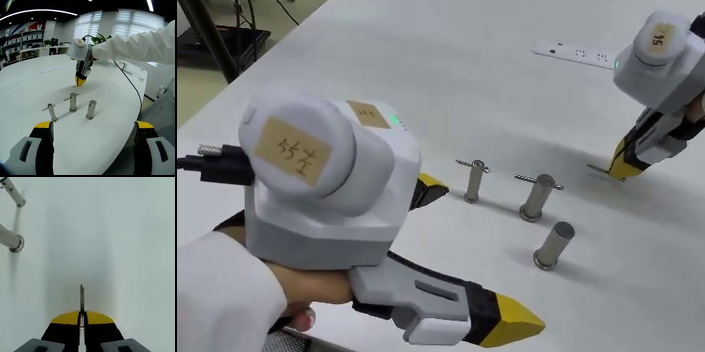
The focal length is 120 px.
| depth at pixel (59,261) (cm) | 14.3 |
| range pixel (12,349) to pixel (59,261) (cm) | 16.5 |
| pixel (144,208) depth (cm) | 16.0 |
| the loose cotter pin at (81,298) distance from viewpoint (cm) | 13.6 |
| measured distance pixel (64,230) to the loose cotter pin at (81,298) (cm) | 8.9 |
